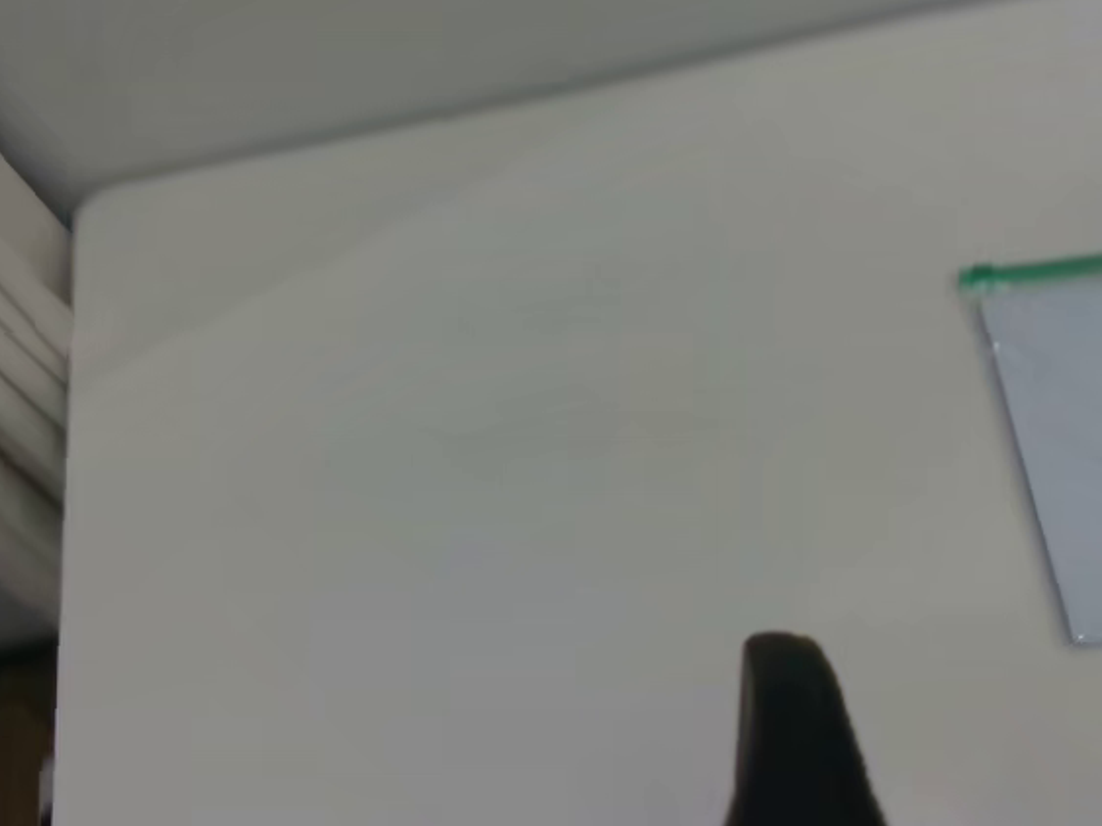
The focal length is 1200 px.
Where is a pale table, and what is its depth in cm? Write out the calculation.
Position in the image: (492, 505)
Opposite edges: (71, 429), (1007, 429)
Apparent size = 1007 - 71 = 936 px
Physical size ≈ 56.0 cm
Depth = focal length · physical size / apparent size = 1200 · 56.0 / 936 = 71.8 cm
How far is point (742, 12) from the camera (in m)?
0.81
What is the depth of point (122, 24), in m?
0.74
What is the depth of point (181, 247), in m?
0.81
